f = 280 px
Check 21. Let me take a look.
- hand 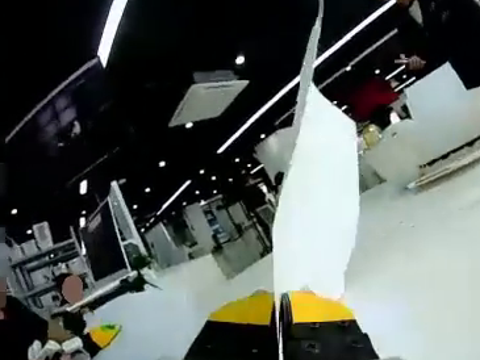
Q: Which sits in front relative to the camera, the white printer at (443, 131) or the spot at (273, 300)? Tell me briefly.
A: The spot at (273, 300), it seems.
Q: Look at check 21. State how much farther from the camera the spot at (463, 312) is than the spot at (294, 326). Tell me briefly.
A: Roughly 0.061 meters.
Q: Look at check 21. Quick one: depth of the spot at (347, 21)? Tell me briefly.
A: Roughly 3.364 meters from the viewpoint.
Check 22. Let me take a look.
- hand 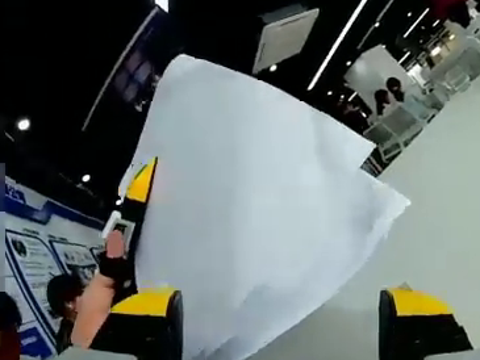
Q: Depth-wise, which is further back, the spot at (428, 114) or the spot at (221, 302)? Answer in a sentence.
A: My answer is the spot at (428, 114).
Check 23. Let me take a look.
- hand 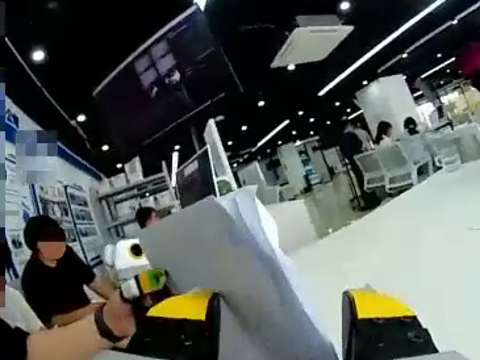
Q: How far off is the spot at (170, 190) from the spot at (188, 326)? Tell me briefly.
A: 5.214 meters
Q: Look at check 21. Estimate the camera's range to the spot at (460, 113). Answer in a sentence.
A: It's 0.491 meters away.
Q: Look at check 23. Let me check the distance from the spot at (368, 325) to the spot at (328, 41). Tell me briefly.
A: About 3.877 meters apart.
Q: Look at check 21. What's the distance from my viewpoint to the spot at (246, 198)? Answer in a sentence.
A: The spot at (246, 198) sits about 4.365 meters away.
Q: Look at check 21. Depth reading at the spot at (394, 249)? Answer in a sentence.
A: The spot at (394, 249) sits about 0.356 meters away.
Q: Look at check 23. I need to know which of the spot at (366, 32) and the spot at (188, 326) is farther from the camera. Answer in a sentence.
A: The farther one is the spot at (366, 32).
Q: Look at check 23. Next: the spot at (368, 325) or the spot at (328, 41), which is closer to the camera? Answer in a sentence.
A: It looks like the spot at (368, 325) is nearer.
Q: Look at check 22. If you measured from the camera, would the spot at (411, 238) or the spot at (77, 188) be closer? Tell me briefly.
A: The spot at (411, 238), by the look of it.
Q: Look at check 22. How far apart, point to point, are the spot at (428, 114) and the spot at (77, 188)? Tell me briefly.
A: Roughly 4.819 meters.
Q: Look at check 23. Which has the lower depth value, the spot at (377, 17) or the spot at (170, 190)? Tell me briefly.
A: The spot at (377, 17), it seems.
